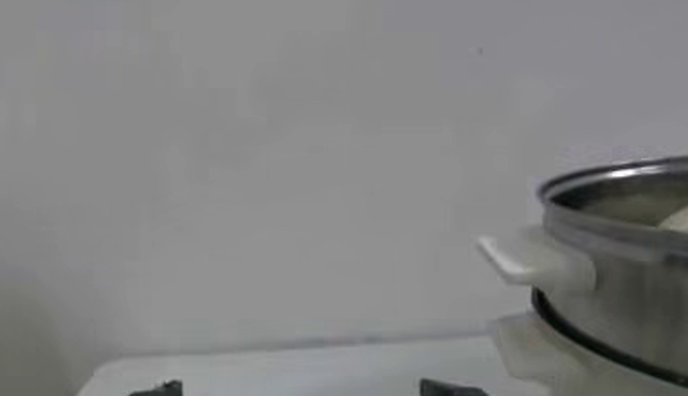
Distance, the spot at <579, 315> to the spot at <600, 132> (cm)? Approximately 40.2cm.
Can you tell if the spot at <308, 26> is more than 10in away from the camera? yes
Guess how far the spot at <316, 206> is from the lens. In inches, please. About 27.0in.
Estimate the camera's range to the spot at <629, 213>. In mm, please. Looks like 469mm.
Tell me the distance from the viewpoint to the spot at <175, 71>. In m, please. Close to 0.652m.
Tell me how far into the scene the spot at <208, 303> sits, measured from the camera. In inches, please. Maybe 27.5in.
